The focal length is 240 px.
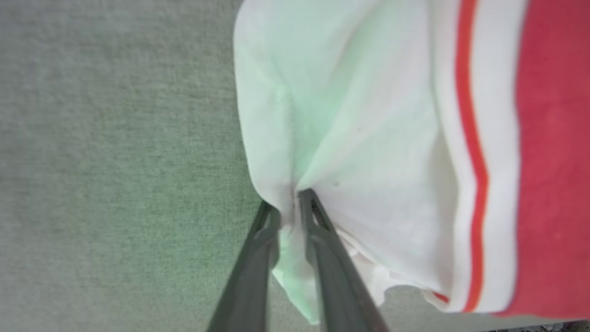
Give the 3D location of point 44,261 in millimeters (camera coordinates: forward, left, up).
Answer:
(116, 131, -50)

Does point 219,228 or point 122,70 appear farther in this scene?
point 219,228

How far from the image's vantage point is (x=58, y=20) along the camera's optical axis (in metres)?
0.074

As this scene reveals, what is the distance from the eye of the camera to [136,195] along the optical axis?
103mm

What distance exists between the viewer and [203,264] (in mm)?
122

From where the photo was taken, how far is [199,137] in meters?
0.099

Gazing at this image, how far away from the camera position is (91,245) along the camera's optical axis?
0.115 m

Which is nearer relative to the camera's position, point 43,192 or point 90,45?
point 90,45

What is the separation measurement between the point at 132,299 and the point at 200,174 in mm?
92

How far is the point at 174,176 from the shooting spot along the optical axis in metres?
0.101

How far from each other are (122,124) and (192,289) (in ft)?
0.315

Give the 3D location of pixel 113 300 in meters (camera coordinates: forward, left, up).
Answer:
(0.129, 0.102, -0.076)

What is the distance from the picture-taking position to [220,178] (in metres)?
0.107

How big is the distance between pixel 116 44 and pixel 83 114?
0.102 ft

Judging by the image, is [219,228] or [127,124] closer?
[127,124]

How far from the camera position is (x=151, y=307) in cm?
13.5

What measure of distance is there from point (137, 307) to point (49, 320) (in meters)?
0.055

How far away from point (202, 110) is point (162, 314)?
12.6cm

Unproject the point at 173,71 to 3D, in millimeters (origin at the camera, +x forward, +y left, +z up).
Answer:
(86, 46, 35)

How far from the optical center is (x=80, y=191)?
10.2cm

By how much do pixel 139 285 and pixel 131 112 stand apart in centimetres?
9.8
